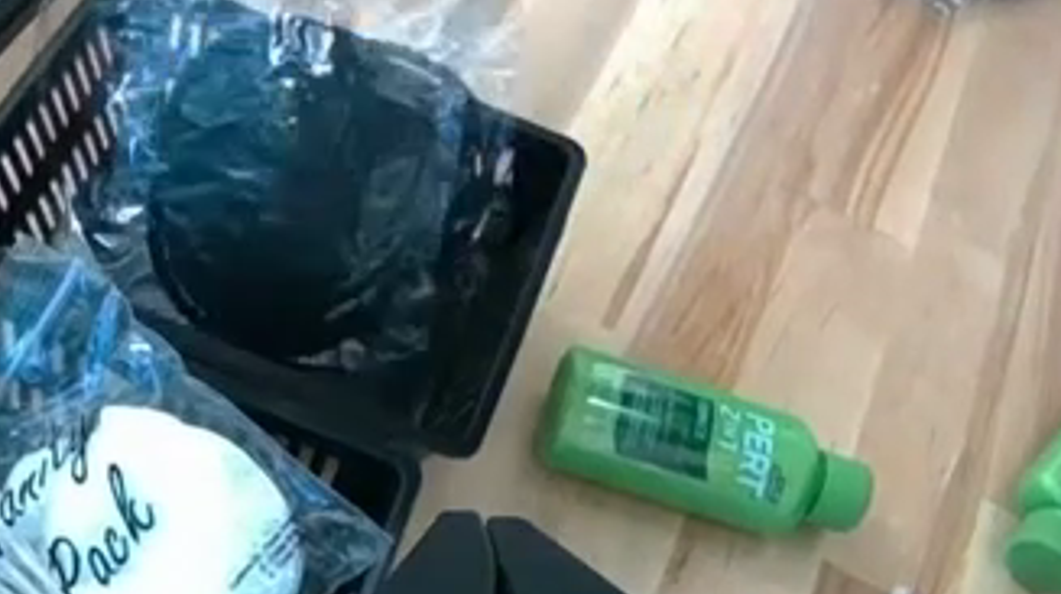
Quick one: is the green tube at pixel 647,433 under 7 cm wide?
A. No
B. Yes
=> B. Yes
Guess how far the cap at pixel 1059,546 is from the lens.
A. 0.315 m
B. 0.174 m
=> A. 0.315 m
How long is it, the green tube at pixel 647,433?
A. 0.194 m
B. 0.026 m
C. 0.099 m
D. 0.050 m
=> C. 0.099 m
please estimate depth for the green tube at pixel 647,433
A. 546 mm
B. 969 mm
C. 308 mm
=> C. 308 mm
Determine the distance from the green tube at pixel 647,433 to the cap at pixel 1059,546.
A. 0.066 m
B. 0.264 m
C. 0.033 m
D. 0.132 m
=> D. 0.132 m
